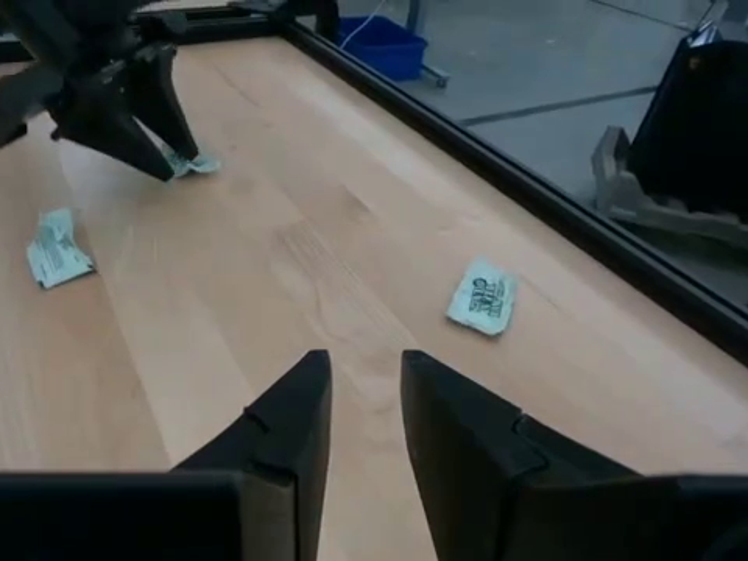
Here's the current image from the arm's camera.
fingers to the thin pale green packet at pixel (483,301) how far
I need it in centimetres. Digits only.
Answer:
21.4
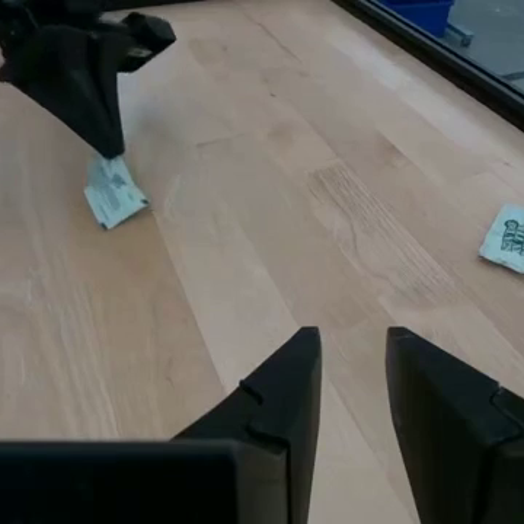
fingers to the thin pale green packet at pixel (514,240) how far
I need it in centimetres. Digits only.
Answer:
21.9
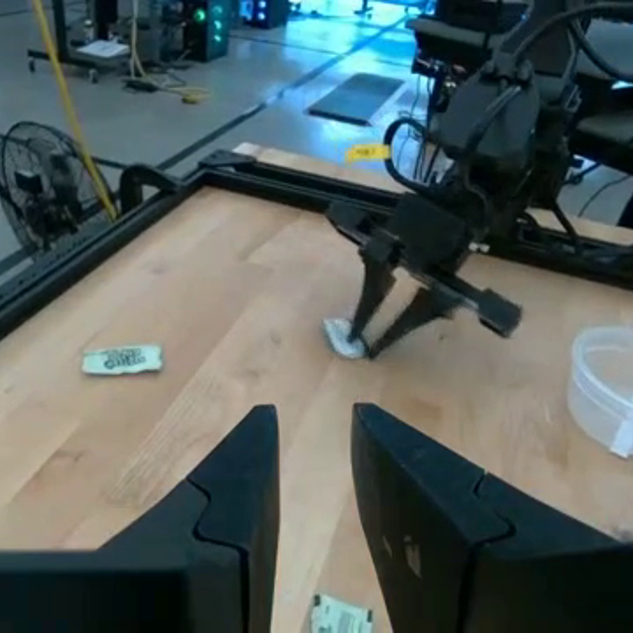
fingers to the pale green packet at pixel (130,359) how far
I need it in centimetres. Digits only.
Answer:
36.2
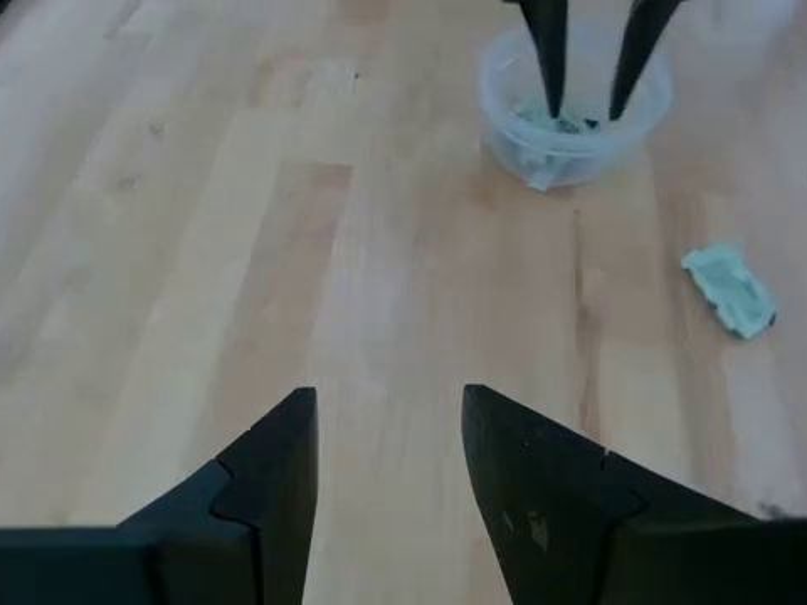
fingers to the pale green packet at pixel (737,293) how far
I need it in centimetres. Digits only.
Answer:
27.2
